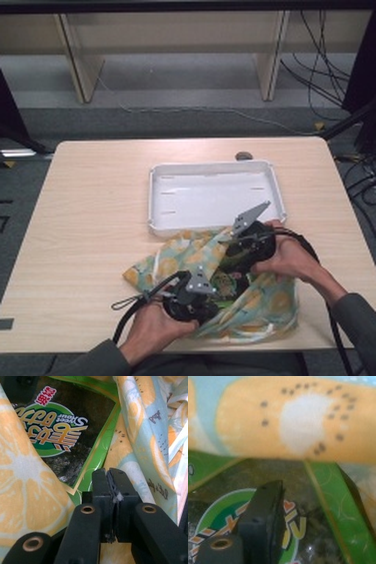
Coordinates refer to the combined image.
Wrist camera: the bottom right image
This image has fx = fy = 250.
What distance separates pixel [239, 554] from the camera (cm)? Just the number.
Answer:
6.4
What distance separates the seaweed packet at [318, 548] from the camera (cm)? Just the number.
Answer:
12.4
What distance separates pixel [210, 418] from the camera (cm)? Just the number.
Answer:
7.5
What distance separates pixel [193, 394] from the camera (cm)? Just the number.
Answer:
8.0
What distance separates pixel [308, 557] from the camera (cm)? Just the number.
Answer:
12.3
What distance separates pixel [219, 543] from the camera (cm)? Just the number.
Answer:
6.9
